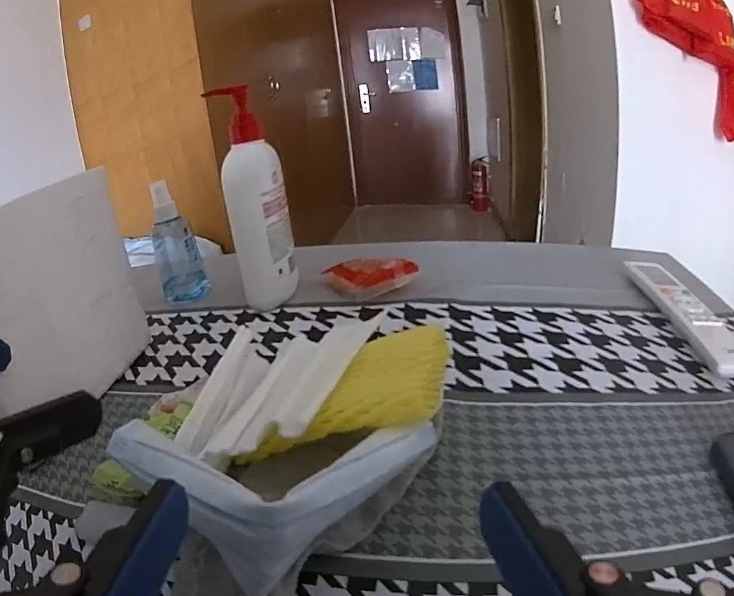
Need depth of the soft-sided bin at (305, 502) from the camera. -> 11.3 cm or so.
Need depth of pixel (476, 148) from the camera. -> 355.4 cm or so.
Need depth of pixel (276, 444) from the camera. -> 17.6 cm or so.
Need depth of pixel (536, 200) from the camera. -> 258.7 cm or so.
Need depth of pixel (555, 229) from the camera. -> 179.0 cm or so.
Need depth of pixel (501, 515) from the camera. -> 9.1 cm or so.
